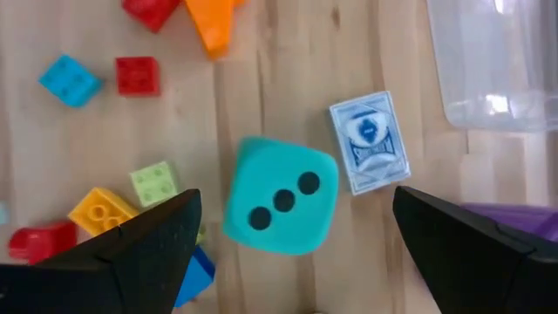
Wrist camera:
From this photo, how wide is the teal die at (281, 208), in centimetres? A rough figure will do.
8

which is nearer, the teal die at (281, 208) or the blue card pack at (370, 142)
teal die

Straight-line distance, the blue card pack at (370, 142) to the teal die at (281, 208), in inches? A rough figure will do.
5

